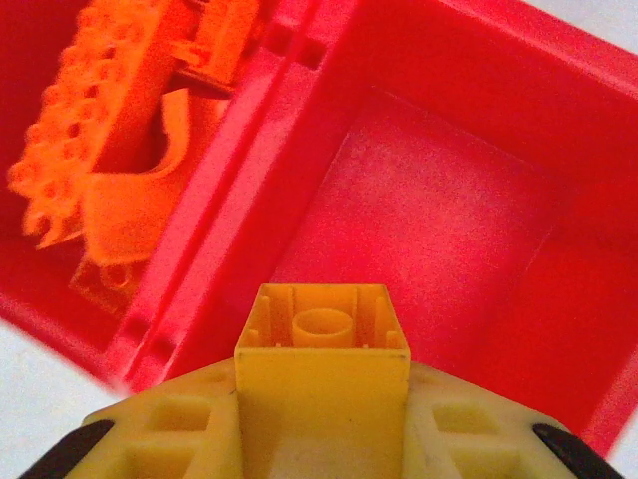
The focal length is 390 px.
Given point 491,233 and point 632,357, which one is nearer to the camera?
point 632,357

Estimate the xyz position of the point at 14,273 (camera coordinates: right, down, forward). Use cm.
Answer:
(-12.8, 1.5, 16.5)

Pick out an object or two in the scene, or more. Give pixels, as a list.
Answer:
- yellow brick (321, 344)

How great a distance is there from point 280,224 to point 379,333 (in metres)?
0.064

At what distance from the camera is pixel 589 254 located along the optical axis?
5.17 inches

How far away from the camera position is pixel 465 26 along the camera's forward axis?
10.1cm

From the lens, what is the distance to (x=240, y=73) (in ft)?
0.499

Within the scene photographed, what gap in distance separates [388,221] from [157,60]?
0.115 meters

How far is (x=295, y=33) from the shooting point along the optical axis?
0.331ft

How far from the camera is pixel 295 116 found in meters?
0.102

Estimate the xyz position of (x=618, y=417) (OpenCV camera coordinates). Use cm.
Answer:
(7.5, 4.4, 9.7)

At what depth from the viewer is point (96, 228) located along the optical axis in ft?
0.462

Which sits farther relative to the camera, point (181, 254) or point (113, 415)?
point (181, 254)

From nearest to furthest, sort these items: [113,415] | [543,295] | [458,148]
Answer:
[113,415], [543,295], [458,148]

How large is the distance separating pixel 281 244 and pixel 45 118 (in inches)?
4.08

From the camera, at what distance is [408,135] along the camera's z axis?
0.560ft

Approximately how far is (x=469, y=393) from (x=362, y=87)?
11.9 cm

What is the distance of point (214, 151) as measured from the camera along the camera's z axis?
105mm
